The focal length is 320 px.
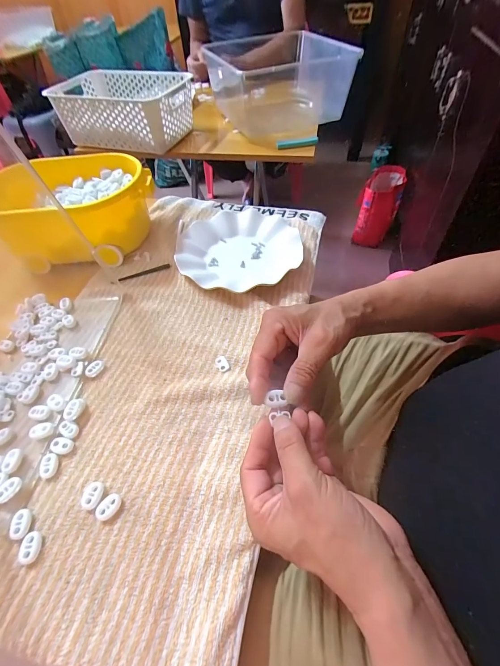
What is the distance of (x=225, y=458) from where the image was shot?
29.9cm

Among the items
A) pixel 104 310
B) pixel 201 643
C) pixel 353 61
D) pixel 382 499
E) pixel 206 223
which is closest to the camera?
pixel 201 643

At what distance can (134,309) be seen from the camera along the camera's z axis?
42.7 cm

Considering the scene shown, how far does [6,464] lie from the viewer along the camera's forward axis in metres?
0.296

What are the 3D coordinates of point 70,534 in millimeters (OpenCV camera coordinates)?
(-152, 171, 268)

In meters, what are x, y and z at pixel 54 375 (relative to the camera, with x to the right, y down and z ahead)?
(-0.221, 0.048, 0.357)

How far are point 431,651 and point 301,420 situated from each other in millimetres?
142

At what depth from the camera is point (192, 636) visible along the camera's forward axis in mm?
225

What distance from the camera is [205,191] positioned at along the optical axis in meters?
1.685

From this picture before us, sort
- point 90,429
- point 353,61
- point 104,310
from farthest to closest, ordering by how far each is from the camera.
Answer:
1. point 353,61
2. point 104,310
3. point 90,429

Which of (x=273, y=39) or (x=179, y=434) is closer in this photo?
(x=179, y=434)

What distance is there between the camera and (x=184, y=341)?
390 millimetres

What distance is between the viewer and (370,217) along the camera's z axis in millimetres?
1210

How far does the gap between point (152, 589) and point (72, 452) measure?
0.478 feet

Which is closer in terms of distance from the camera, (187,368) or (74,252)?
(187,368)

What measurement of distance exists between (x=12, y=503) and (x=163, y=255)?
34.9 centimetres

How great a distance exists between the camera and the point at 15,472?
11.66 inches

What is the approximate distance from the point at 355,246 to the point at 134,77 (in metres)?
0.915

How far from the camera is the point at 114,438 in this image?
0.319 metres

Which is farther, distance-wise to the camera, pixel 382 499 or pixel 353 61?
pixel 353 61

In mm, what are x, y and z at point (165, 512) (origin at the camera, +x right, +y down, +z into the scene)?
(-73, 156, 275)

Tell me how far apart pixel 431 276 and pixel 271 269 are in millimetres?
197

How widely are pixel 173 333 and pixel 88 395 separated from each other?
11.8 cm
